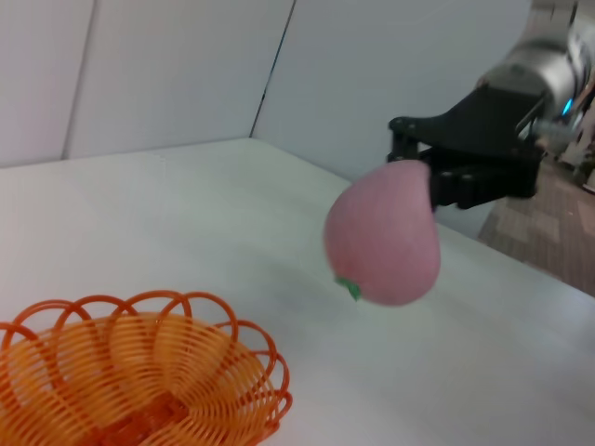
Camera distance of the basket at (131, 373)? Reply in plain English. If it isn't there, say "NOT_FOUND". Maybe 29.9cm.
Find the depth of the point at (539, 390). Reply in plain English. About 46.7cm.
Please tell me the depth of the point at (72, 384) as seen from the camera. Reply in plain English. Somewhere near 28.0cm.
